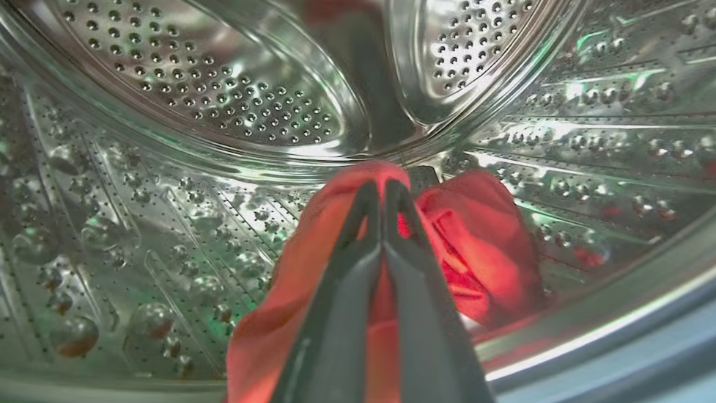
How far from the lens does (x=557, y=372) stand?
19.1cm

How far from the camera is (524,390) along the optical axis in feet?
0.648

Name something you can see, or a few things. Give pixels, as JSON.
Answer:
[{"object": "clothes", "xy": [493, 245]}]

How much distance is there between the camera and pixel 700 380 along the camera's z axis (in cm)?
14.7

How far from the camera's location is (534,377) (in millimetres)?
198

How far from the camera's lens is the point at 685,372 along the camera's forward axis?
0.152 m

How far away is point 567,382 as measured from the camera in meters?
0.186
